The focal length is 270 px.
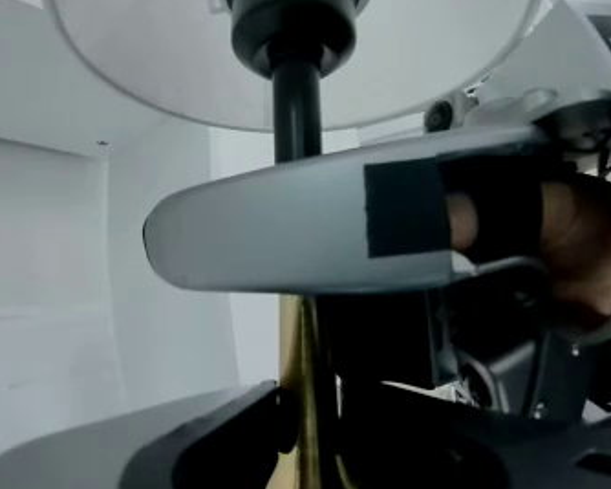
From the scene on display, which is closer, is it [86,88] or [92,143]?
[86,88]

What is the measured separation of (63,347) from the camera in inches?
10.99

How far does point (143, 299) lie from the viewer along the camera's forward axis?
0.320 meters

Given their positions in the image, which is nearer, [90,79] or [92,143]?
[90,79]

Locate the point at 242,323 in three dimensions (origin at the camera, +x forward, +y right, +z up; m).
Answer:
(0.256, -0.060, -0.076)

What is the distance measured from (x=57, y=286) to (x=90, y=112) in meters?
0.223

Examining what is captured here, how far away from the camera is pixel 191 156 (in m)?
0.282

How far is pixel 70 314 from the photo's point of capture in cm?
29.6

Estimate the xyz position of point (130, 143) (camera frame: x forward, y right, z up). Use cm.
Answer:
(33.4, -24.2, 14.0)

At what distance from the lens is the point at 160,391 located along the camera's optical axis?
1.030 feet

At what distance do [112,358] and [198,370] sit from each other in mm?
169

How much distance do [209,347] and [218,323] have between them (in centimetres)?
3.3

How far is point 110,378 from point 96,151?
0.329 meters

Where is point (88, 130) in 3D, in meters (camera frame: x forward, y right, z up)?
(0.284, -0.276, 0.145)

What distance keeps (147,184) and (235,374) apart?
251 millimetres

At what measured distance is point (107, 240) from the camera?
0.353 metres

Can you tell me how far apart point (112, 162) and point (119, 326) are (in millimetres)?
243

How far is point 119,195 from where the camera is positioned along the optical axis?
1.127ft

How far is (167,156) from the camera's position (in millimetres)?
300

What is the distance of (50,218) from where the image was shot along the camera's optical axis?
0.939ft
